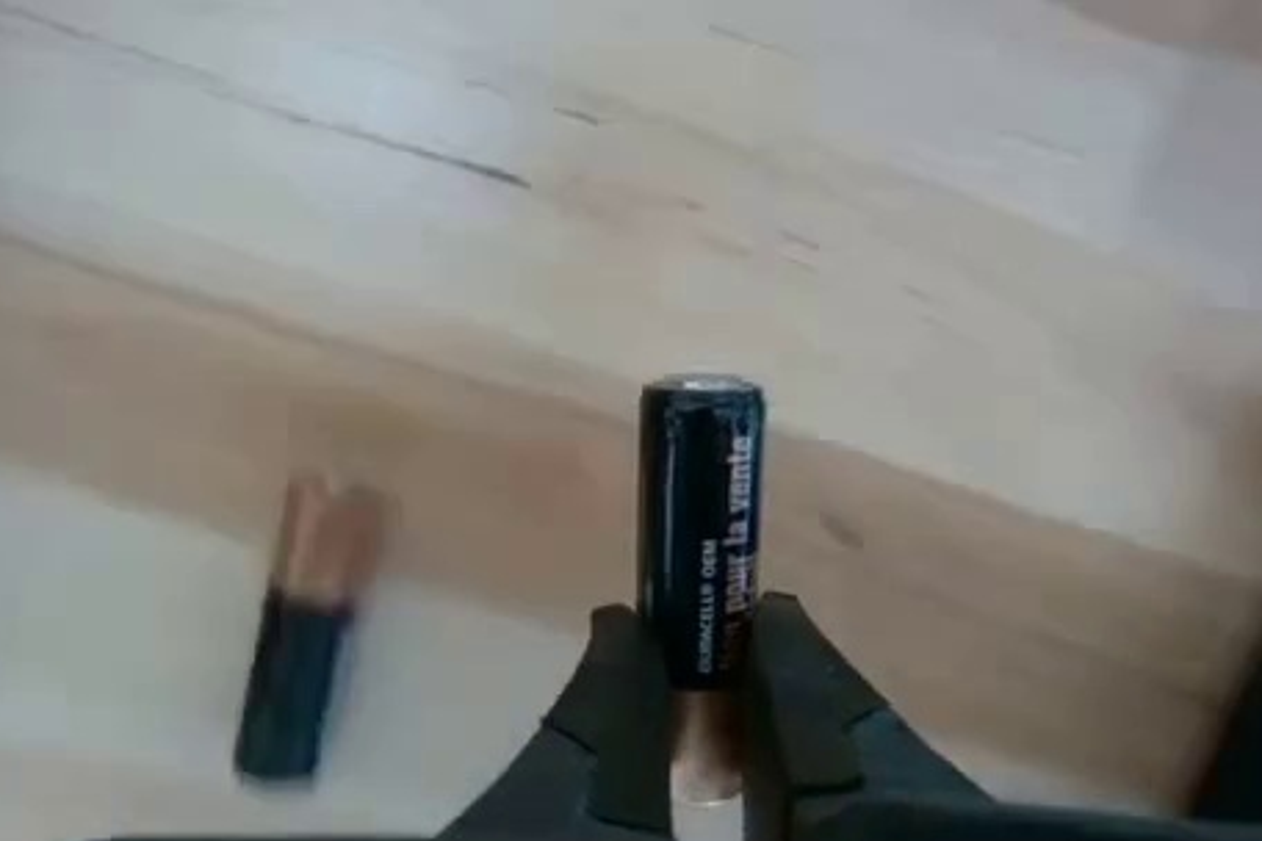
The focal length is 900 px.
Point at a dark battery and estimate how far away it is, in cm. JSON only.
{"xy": [698, 538], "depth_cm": 9.3}
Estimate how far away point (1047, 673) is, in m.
0.156
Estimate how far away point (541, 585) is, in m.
0.147
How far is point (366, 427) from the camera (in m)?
0.140
